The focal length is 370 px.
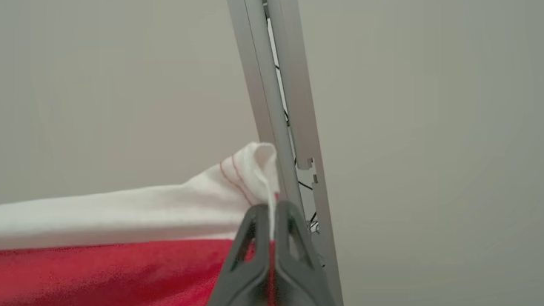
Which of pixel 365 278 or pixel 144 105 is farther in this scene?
pixel 365 278

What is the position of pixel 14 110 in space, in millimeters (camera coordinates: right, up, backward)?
(-358, 59, -504)

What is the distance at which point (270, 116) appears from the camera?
44.8 cm

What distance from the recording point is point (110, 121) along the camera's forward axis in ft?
1.592

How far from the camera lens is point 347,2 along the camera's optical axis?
39.8 centimetres

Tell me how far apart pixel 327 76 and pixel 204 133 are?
167mm

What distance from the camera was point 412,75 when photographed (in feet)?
1.347

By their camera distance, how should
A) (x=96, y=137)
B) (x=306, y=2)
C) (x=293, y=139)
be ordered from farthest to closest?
(x=96, y=137)
(x=293, y=139)
(x=306, y=2)

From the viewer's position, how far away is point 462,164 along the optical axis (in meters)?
0.434

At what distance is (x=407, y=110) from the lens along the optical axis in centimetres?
42.5

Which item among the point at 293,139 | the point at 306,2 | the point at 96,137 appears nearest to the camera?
the point at 306,2

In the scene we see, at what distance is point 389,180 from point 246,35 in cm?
24.4

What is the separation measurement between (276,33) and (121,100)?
0.214m

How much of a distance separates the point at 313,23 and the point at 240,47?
0.278ft

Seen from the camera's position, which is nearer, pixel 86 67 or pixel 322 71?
pixel 322 71

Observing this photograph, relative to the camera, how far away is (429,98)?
0.416 metres

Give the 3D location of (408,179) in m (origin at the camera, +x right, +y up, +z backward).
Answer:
(0.167, -0.033, -0.453)

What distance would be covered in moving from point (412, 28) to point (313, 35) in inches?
4.05

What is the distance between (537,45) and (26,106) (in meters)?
0.619

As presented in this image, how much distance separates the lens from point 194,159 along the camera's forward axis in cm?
48.5

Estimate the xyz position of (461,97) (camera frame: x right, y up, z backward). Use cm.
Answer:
(20.7, 6.0, -40.9)

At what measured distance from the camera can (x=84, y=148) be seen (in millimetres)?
506
